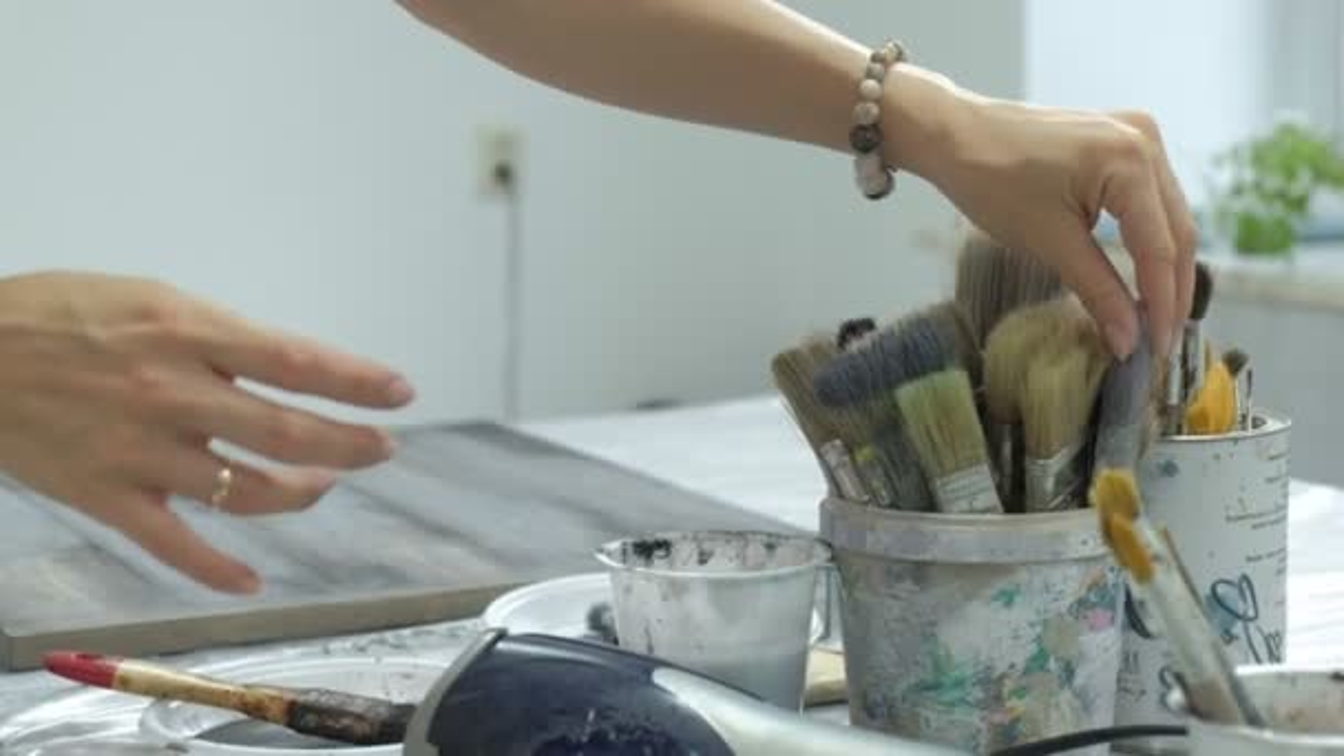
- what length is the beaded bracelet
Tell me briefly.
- The length of the beaded bracelet is about 0.07 meters.
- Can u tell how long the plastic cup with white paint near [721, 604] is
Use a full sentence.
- In the real world, the longest dimension of the plastic cup with white paint near [721, 604] is about 0.10 meters.
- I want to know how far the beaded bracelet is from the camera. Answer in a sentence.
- The distance from the camera to the beaded bracelet comes out to 1.57 meters.
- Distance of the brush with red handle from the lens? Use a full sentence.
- From where the picture was taken, the brush with red handle is about 1.39 meters away.
